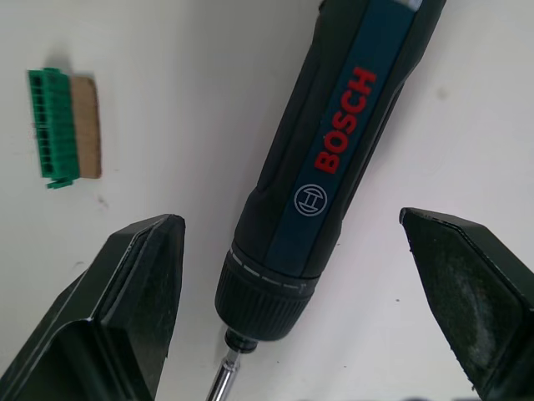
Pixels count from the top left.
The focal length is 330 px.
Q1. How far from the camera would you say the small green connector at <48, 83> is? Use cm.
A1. Around 12.7 centimetres.

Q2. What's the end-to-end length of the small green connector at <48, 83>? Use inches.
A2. It's about 1.9 inches long.

